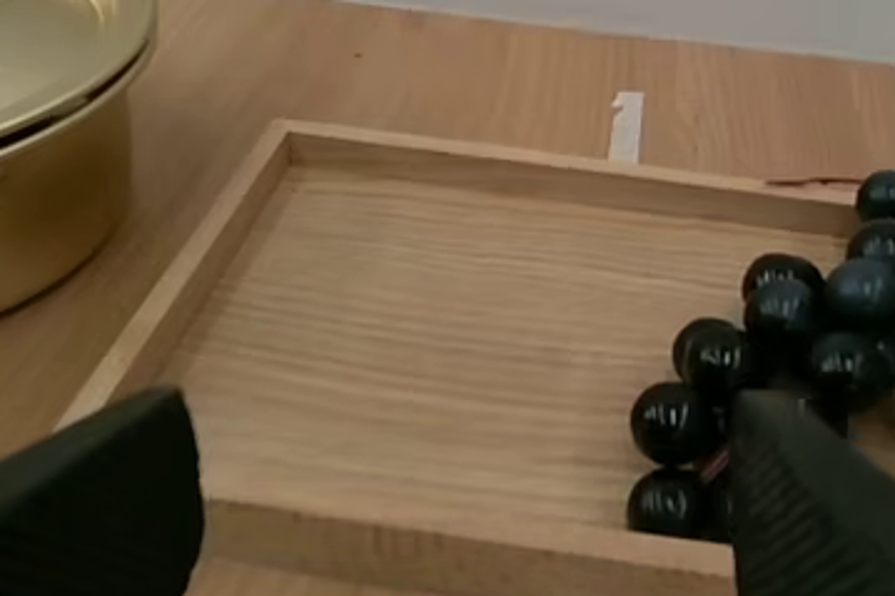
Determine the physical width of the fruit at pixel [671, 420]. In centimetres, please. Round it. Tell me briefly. The fruit at pixel [671, 420]: about 2 cm.
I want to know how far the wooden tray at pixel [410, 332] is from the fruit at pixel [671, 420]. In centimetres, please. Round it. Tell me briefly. approx 9 cm
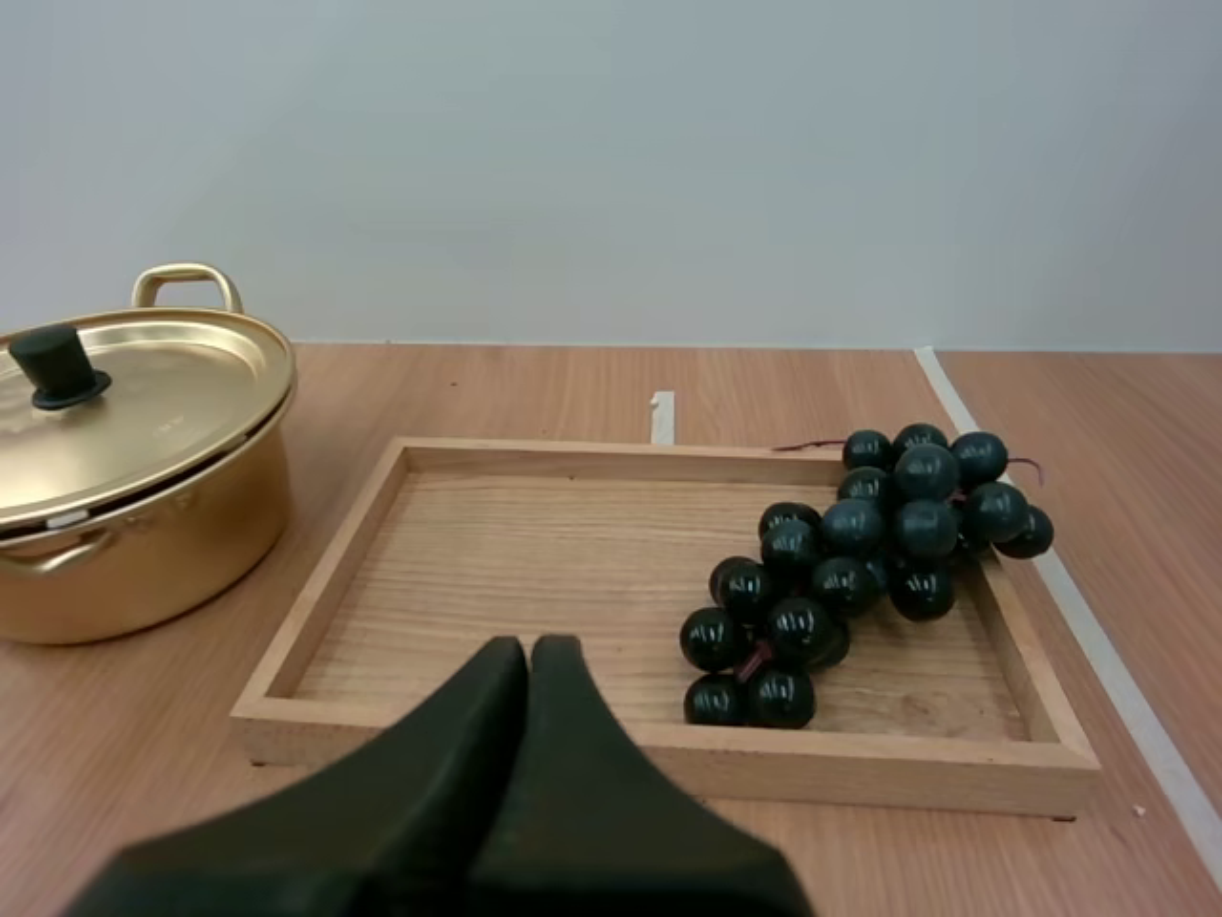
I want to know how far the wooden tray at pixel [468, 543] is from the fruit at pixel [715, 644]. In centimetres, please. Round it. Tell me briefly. approx 13 cm
